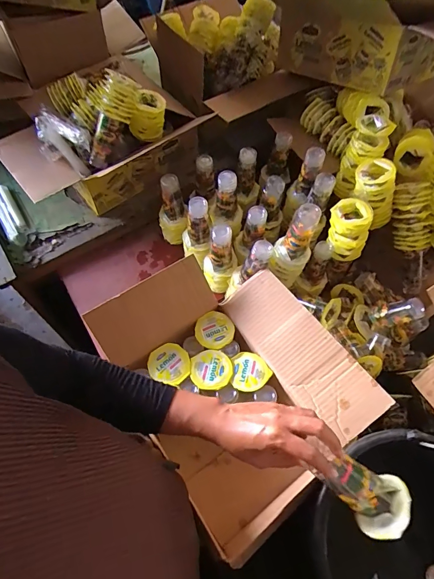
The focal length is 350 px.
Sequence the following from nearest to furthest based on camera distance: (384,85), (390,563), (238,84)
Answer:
1. (390,563)
2. (384,85)
3. (238,84)

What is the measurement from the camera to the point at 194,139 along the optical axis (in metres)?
0.901

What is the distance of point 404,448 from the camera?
511mm

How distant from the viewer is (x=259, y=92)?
1022 mm

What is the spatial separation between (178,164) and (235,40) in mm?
350

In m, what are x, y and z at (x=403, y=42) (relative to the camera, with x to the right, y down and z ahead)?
(0.387, -0.511, 0.734)

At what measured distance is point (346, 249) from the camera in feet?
2.436

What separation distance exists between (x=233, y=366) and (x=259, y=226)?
0.974 feet

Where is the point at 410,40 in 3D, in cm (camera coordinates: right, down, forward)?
(40.0, -51.6, 73.4)

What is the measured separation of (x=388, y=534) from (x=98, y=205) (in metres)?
0.849

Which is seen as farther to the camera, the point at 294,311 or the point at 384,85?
the point at 384,85

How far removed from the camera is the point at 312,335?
641 millimetres

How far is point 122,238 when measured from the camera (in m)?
0.905

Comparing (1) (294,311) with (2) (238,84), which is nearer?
(1) (294,311)

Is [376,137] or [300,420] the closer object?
[300,420]

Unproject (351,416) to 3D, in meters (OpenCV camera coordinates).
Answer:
(0.224, 0.210, 0.589)

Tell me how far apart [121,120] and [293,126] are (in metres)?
0.449

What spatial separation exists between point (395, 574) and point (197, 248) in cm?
65.8

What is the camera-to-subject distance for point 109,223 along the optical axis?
897 mm

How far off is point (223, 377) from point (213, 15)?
94.5 cm

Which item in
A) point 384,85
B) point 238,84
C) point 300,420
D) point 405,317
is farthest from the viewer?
point 238,84

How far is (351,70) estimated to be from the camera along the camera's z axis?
82.5cm

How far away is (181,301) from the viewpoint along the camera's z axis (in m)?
0.687
